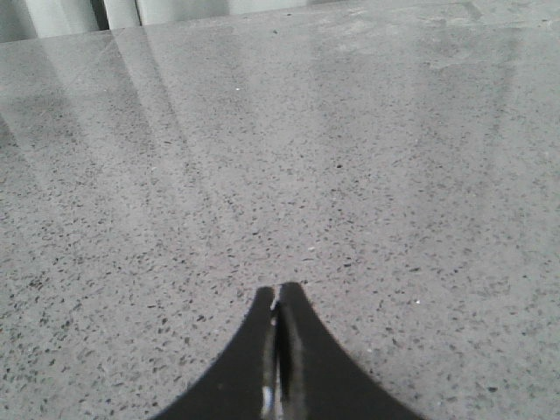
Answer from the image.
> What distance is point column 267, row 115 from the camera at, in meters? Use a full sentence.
The depth of point column 267, row 115 is 0.324 meters.
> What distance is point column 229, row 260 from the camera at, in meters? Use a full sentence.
The depth of point column 229, row 260 is 0.201 meters.
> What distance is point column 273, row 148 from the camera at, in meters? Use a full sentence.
The depth of point column 273, row 148 is 0.283 meters.
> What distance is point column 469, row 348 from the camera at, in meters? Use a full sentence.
The depth of point column 469, row 348 is 0.152 meters.
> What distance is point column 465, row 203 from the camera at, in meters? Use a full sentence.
The depth of point column 465, row 203 is 0.216 meters.
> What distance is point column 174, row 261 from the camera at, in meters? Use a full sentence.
The depth of point column 174, row 261 is 0.205 meters.
